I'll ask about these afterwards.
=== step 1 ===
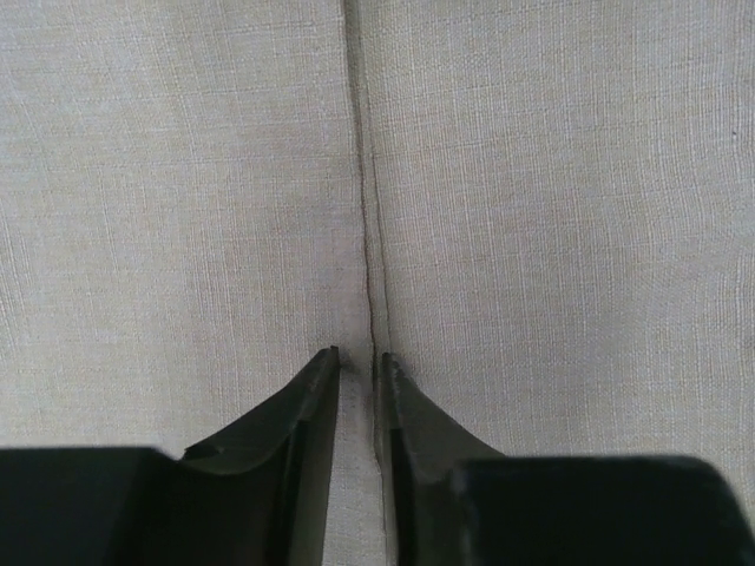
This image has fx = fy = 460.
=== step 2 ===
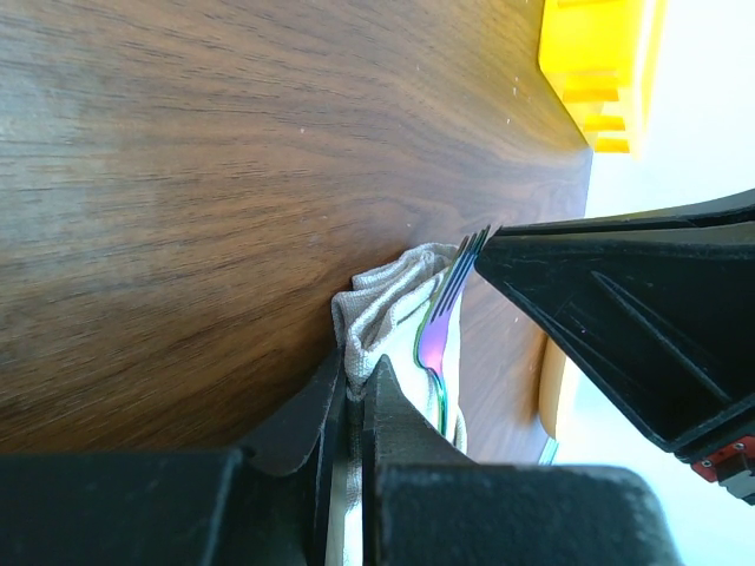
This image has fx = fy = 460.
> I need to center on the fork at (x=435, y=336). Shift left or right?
right
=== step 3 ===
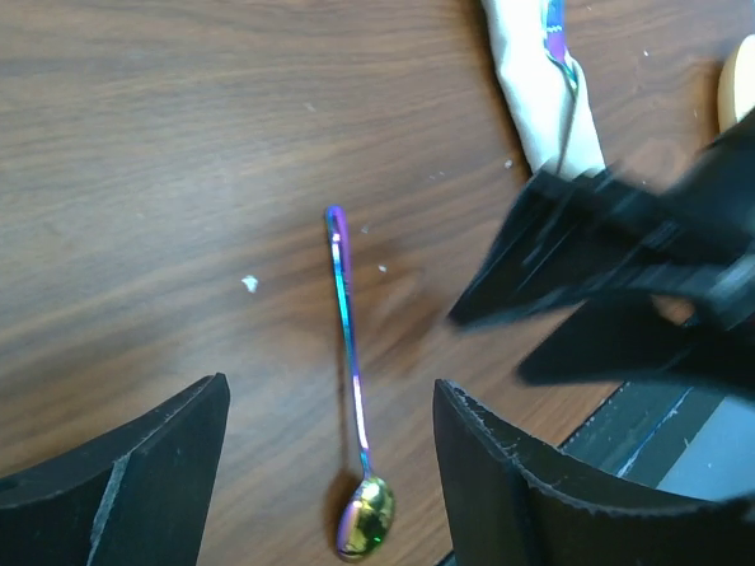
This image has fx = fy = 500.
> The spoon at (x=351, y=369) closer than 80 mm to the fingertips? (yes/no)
no
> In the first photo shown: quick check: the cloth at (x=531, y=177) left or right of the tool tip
right
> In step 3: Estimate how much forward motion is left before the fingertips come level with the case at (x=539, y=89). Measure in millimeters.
approximately 294 mm
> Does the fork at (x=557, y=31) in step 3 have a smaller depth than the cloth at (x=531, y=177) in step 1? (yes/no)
no
